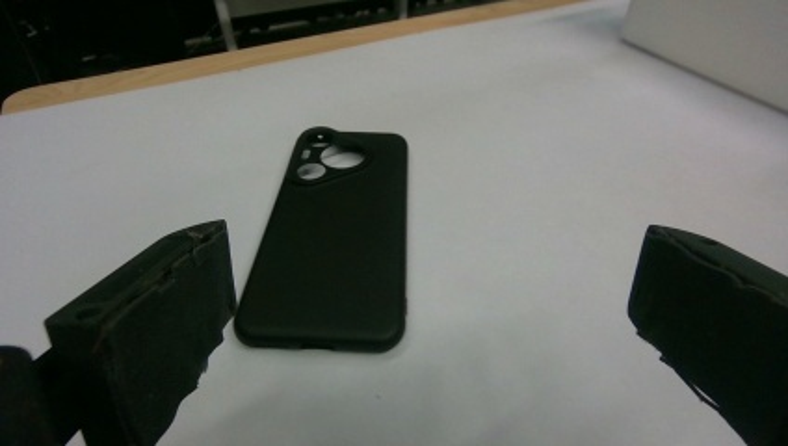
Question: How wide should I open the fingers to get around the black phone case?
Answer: 7.5 cm

